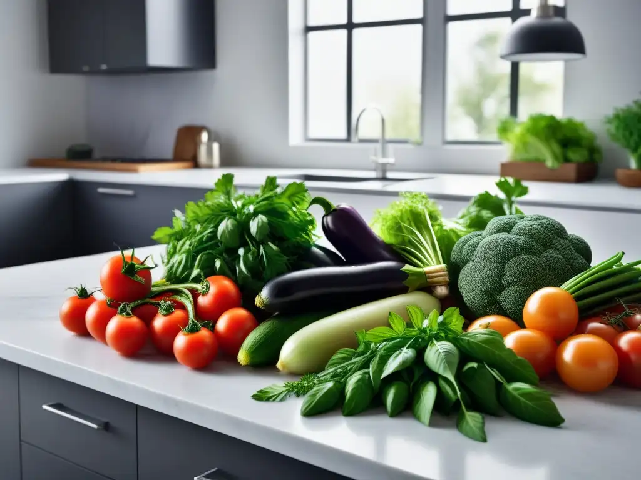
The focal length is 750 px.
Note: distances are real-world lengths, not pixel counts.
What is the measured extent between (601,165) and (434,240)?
2555 millimetres

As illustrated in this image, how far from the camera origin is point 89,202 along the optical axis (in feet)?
13.6

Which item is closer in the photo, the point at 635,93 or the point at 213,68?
the point at 635,93

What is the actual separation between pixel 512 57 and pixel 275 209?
2296mm

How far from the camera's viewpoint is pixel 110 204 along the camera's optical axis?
399cm

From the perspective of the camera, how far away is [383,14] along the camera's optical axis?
4242mm

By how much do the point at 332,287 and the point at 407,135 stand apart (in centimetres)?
530

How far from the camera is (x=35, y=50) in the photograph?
4875 millimetres

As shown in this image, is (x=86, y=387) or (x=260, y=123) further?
(x=260, y=123)

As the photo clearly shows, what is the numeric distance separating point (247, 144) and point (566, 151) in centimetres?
202

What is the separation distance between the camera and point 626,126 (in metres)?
3.12

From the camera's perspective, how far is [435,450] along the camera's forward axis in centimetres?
73

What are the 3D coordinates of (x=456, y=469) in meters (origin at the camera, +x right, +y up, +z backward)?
(0.12, -0.21, -0.69)

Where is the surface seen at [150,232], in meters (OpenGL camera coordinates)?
(-0.86, 0.04, -3.80)

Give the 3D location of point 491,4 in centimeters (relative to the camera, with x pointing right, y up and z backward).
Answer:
(88, 122, -389)

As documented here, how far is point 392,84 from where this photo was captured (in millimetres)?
4250

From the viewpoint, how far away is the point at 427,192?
2975 millimetres

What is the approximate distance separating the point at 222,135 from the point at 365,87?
3.18ft

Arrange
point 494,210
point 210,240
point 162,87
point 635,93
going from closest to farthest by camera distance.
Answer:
point 210,240, point 494,210, point 635,93, point 162,87

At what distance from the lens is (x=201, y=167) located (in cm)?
455

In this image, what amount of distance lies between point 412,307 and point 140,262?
47cm

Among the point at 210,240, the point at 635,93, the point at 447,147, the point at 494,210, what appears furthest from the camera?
the point at 447,147
